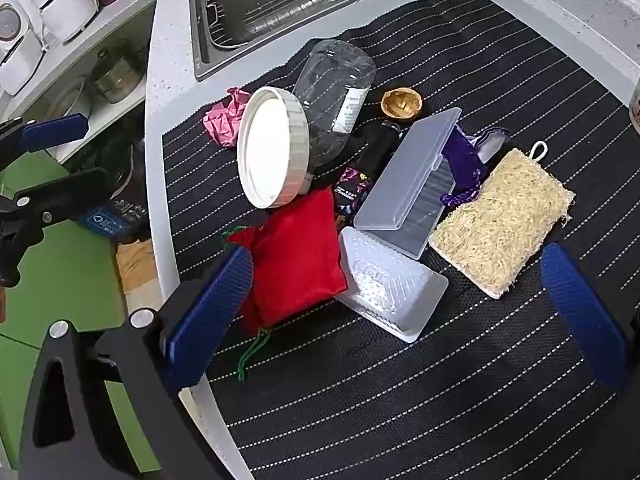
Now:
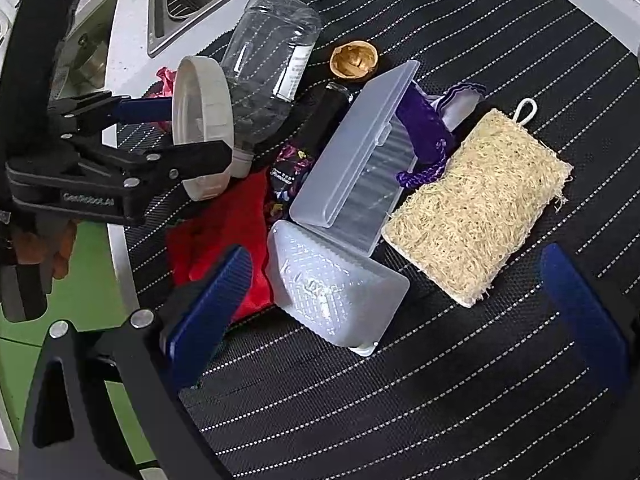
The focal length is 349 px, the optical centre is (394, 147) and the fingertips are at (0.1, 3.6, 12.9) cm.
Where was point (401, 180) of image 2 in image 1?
[444, 201]
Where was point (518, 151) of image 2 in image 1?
[534, 181]
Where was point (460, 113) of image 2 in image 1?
[491, 150]
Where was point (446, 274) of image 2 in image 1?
[480, 271]
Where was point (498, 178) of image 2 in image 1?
[519, 200]
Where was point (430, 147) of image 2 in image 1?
[468, 175]
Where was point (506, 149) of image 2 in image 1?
[525, 179]
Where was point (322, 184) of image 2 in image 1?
[386, 200]
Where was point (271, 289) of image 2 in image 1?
[345, 280]
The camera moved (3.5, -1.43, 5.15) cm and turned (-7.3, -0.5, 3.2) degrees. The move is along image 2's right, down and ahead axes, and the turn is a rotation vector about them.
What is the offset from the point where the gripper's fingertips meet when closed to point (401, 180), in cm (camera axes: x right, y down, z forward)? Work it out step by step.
Same point in image 1: (444, 201)
Lens distortion: small
Corrected for the turn = (444, 201) rotated by (7.3, 0.5, -3.2) degrees = (448, 153)
Shift in x = 448 - 401 = 47 px
Pixels from centre = 448 - 394 = 54 px
Depth = (focal length * move right - pixels from centre * move ahead) / shift = (349 * 3.5 - 54 * 5.15) / 47 = (1221.5 - 278.1) / 47 = 943.4 / 47 = 20.1 cm
Right of the camera = (x - centre x) * depth / focal length = (401 - 394) * 20.1 / 349 = 0.4 cm
Down from the camera = (y - centre y) * depth / focal length = (180 - 147) * 20.1 / 349 = 1.9 cm
From the fingertips = (right, down, depth) - fingertips = (0.4, 1.9, 20.1) - (0.1, 3.6, 12.9) = (0.3, -1.7, 7.2) cm
Would the fingertips close on that exact spot? no
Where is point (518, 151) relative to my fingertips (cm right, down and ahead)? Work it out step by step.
Same point in image 1: (534, 181)
Lens distortion: too large to triangulate
Depth by eye: about 18.9 cm
Right of the camera: about 7.0 cm
Down from the camera: about 0.2 cm
From the fingertips = (right, down, depth) - fingertips = (7.0, 0.2, 18.9) - (0.1, 3.6, 12.9) = (6.9, -3.4, 6.0) cm
Would the fingertips close on that exact spot? no
